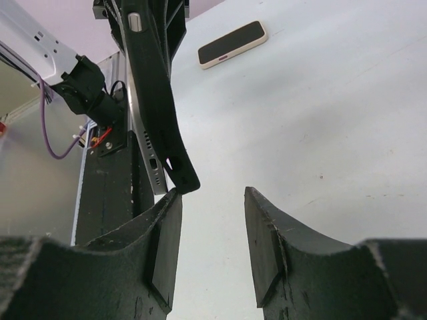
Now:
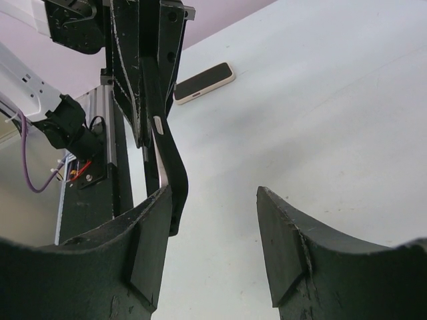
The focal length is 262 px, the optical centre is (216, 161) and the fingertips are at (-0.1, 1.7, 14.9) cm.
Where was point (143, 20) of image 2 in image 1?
out of view
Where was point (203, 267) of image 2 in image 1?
[222, 246]
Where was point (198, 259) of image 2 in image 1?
[218, 237]
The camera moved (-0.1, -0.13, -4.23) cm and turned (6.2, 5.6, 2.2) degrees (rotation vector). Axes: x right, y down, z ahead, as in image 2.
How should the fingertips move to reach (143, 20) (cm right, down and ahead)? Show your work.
In image 1: out of view, so can't triangulate
Estimated depth ≈ 23.0 cm
Right of the camera ≈ -6.5 cm
Down from the camera ≈ -12.6 cm
From the fingertips = (right, down, depth) − fingertips = (-6.5, -12.6, 23.0) − (-0.1, 1.7, 14.9) = (-6.4, -14.3, 8.1) cm
Is that point where the fingertips would close? no
